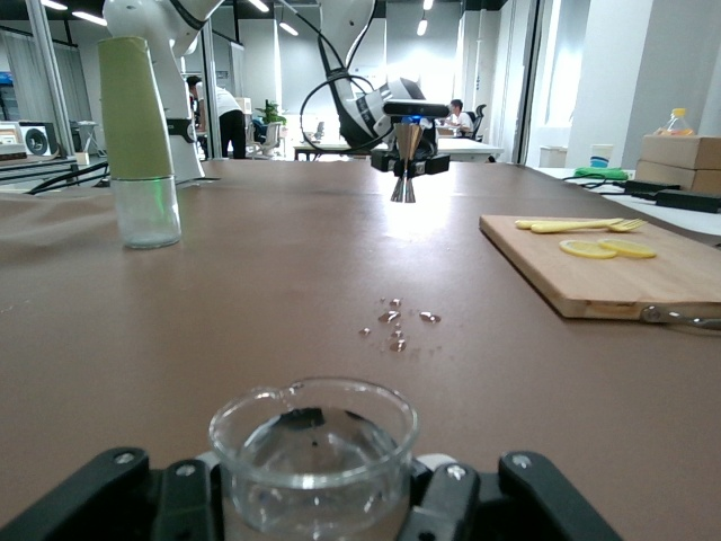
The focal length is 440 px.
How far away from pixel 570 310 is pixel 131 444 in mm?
317

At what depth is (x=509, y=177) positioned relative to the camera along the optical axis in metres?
1.240

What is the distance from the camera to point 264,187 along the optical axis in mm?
1013

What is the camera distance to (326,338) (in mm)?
319

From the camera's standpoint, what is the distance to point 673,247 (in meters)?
0.503

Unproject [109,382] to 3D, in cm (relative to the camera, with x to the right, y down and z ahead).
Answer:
(-15.4, 6.7, 26.3)

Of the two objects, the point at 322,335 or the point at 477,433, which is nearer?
the point at 477,433

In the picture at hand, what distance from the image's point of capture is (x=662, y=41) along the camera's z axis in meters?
2.406

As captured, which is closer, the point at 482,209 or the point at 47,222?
the point at 47,222

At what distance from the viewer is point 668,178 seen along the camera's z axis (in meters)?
1.032

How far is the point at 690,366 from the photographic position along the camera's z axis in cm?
28.5

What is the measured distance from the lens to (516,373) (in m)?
0.276

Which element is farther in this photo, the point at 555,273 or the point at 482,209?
the point at 482,209

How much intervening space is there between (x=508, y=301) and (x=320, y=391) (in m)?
0.216

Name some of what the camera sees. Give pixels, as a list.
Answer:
- beaker (313, 445)

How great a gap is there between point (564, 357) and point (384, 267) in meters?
0.221

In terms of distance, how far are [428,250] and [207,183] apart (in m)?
0.744

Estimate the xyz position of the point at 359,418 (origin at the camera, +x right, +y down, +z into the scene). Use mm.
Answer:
(-1, 50, 148)
